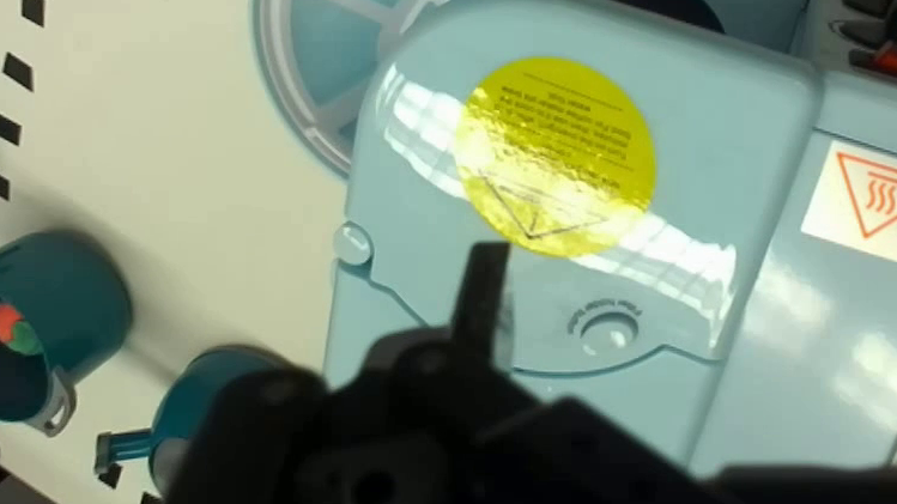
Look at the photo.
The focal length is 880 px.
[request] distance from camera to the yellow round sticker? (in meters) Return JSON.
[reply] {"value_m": 0.269}
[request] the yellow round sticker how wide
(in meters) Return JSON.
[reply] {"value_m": 0.065}
